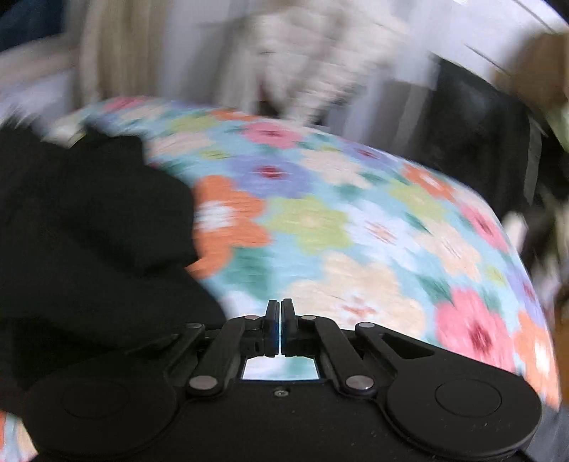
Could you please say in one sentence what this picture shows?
A black gripper is in front of a surface covered with a colorful floral fabric, with a dark piece of cloth lying on the left.
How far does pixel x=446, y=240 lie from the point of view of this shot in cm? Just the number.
41.0
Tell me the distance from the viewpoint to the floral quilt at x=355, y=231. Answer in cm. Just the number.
36.9
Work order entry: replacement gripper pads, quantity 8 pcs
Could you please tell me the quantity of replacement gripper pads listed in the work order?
8 pcs
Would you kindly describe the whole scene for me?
A light blue fabric with a bright pattern of pink, orange, yellow, white and purple flowers spreads across the middle of the view, with a dark, crumpled cloth on its left side. The black parts of a gripper are in the foreground at the bottom. The background is blurry, with pale and dark shapes beyond the fabric.
